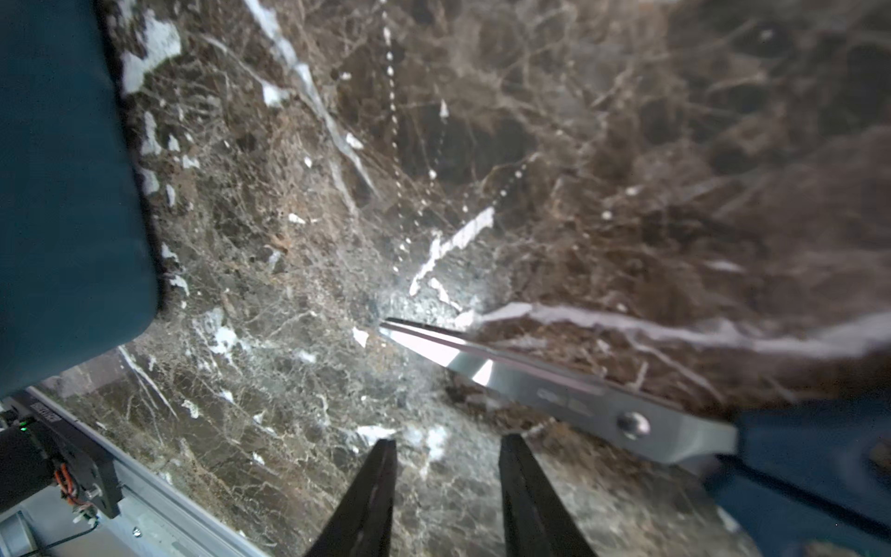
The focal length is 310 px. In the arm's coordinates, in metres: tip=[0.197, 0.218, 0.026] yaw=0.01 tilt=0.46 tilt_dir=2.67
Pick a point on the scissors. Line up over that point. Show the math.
Scissors: at (799, 482)
Spot straight below the gripper: (462, 420)
Gap right in the picture: about 0.080 m
Gap up in the picture: about 0.016 m (measured parallel to the ground, though from here the point appears below the landing spot)
Picture right, in the arm's axes = (cos(yaw), sin(yaw)) = (cos(0.01), sin(0.01)) = (1.000, 0.010)
Picture up, in the arm's axes = (-sin(yaw), cos(yaw)) = (-0.010, 1.000)
Move = gap right * picture right + gap up * picture up = 0.080 * (1.000, 0.010) + 0.016 * (-0.010, 1.000) = (0.080, 0.017) m
Target = tip + move = (0.197, 0.218) + (0.080, 0.017) = (0.277, 0.235) m
Length of the move = sqrt(0.080^2 + 0.017^2) = 0.082 m
Lined up already (within 0.02 m)? 0.082 >= 0.02, so no
